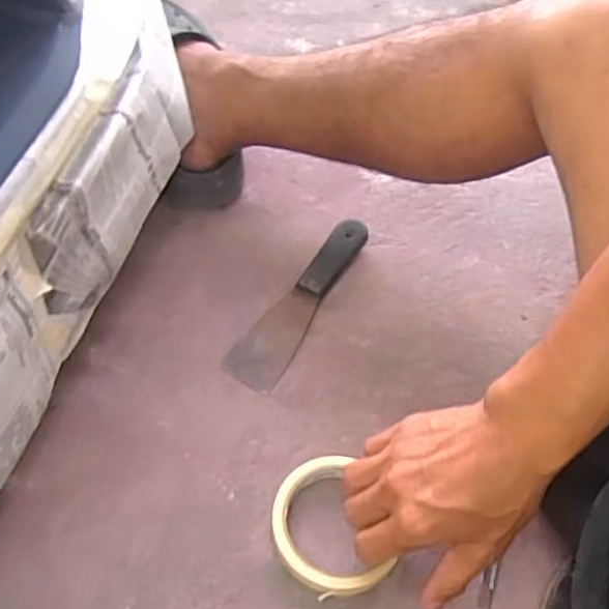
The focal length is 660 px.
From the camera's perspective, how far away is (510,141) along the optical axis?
1.669 feet

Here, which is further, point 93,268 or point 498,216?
point 498,216

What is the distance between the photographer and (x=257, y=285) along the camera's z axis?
2.033ft

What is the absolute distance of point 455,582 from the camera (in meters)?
0.415

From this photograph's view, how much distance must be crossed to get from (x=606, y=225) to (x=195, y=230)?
0.376 metres

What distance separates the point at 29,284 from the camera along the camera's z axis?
42.4cm

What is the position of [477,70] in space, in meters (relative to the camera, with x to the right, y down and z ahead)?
(0.128, -0.172, 0.489)

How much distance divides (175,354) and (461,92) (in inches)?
12.30

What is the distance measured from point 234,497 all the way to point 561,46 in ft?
1.289

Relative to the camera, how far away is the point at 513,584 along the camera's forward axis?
46.3 centimetres

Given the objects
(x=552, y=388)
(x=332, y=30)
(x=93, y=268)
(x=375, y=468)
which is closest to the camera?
(x=552, y=388)

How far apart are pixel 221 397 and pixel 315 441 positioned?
0.282 ft

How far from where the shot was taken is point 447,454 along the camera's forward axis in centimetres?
40.2

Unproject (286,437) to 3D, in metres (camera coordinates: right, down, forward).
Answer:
(-0.015, 0.106, 0.529)

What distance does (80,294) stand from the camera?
49.5 centimetres

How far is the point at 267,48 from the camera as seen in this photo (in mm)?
851

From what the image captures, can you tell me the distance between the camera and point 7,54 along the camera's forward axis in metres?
0.436

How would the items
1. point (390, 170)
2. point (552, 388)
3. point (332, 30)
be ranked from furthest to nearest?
point (332, 30) > point (390, 170) > point (552, 388)

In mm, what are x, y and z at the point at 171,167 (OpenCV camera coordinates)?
(-118, -122, 589)

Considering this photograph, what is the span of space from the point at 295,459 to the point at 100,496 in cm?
14.8

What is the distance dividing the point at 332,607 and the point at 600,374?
239 mm

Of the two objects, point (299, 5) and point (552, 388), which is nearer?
point (552, 388)

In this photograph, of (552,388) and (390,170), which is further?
(390,170)
